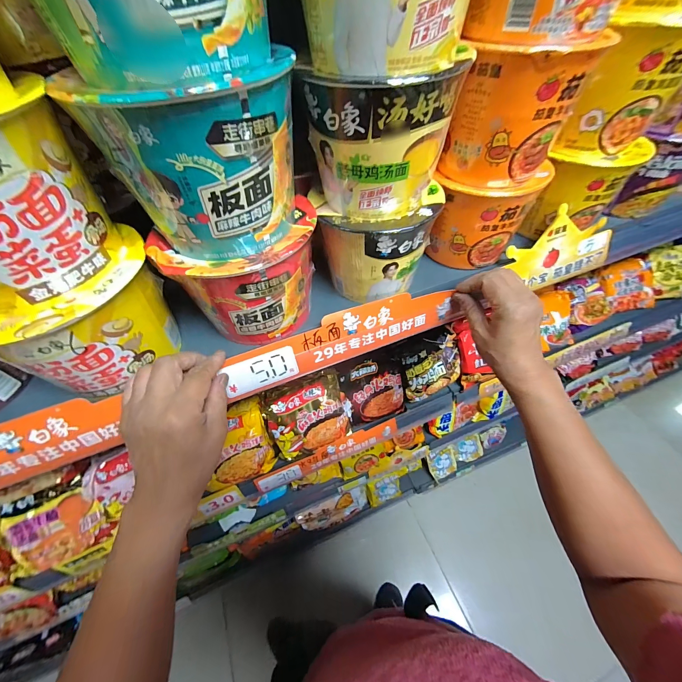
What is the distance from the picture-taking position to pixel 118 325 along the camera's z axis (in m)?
0.243

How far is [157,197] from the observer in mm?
205

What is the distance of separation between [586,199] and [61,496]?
0.877m

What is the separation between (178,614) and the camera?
100.0 centimetres

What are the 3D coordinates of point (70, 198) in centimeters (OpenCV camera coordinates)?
(-17.9, -9.4, 20.1)

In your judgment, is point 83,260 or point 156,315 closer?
point 83,260

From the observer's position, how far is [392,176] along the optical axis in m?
0.244

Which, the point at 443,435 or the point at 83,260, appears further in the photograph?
the point at 443,435

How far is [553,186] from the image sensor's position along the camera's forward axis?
0.364m

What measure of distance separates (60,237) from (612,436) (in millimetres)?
2260

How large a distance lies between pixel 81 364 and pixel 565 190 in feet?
1.723

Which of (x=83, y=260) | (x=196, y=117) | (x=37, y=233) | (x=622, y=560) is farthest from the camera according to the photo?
(x=622, y=560)

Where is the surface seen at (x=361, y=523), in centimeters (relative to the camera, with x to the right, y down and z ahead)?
(9.6, 86.1, 143.6)

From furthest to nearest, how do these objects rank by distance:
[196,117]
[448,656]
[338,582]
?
[338,582], [448,656], [196,117]

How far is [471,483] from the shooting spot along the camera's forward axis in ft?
4.310

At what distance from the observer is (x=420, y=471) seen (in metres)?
1.276

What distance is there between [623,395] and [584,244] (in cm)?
158.0

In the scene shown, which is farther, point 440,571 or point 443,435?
point 440,571

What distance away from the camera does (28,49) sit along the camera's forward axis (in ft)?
0.698

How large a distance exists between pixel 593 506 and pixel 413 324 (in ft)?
0.804

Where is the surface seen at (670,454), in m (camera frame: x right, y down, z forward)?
(1.593, 0.547, 1.474)

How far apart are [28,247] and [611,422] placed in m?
2.198

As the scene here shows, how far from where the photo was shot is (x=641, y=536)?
10.77 inches
